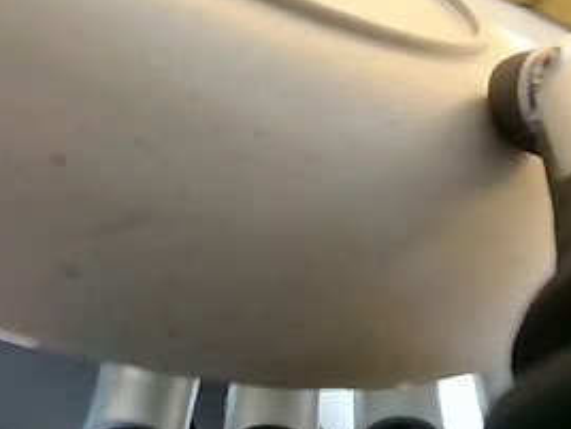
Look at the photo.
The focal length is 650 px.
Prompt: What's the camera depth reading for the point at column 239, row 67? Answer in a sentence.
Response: I'd say 0.085 m.

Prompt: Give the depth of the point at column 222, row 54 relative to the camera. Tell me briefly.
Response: 0.085 m or so.

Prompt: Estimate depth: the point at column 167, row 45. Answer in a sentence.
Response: The camera is 0.082 m from the point at column 167, row 45.

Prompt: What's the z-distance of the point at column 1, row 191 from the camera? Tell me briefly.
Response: Roughly 0.077 m from the viewpoint.

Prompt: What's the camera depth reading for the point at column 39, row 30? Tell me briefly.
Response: About 0.077 m.

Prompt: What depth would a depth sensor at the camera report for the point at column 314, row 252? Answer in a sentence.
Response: I'd say 0.087 m.

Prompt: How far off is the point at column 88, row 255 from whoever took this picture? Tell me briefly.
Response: Close to 0.080 m.

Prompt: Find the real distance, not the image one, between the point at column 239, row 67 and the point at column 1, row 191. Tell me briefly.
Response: Somewhere around 0.032 m.

